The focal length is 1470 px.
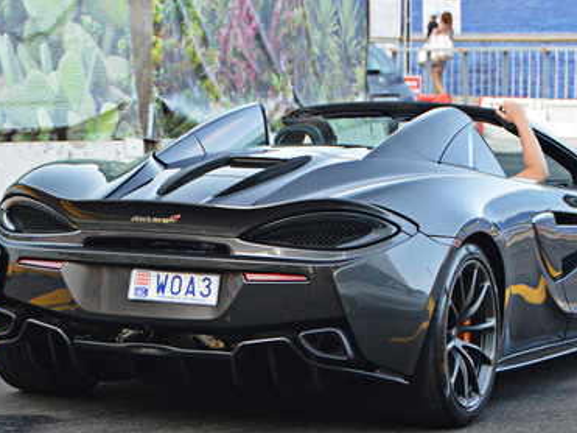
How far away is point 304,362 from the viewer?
4.97m

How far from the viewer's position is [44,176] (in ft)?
18.4

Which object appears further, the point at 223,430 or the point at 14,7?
the point at 14,7

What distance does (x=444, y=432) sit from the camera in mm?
5262

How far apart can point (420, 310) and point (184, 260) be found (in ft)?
2.68

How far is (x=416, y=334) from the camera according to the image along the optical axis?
5002 millimetres

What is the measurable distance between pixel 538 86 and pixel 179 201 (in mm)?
21635

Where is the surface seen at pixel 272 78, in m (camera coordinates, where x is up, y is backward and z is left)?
(1.27, -13.61, 0.14)

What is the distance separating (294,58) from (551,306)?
27.2 ft

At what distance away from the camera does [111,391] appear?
235 inches

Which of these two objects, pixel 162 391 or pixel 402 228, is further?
pixel 162 391

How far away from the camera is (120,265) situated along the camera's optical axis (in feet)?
16.7

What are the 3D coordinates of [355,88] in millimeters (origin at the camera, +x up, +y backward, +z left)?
(1323, -15203, -690)

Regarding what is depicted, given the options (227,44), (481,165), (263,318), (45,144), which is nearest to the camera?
(263,318)

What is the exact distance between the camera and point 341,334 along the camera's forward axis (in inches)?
194

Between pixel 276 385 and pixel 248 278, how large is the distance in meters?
0.41

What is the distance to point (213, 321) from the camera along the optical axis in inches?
195

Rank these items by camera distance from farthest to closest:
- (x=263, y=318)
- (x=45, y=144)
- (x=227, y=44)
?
(x=227, y=44) > (x=45, y=144) > (x=263, y=318)

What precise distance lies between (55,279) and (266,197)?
811 millimetres

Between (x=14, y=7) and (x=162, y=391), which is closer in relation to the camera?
(x=162, y=391)

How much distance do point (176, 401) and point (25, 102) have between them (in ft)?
14.8

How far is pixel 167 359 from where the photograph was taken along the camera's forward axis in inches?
198

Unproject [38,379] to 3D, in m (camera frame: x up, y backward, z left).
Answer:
(-0.64, -5.77, 0.98)
